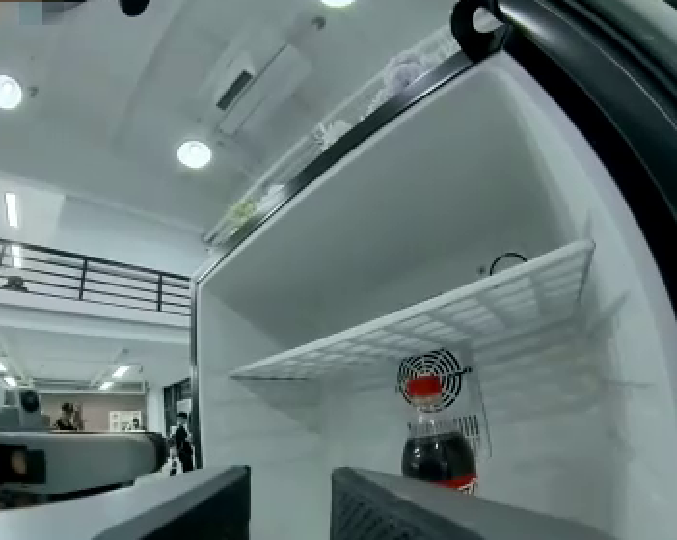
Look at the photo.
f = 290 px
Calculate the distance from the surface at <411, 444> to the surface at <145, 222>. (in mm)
5703 millimetres

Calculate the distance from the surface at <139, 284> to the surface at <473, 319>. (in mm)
5032 millimetres

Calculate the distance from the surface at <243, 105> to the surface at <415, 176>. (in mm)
4369 millimetres

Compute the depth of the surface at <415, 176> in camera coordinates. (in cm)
24.0 centimetres

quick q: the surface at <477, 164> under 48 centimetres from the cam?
yes

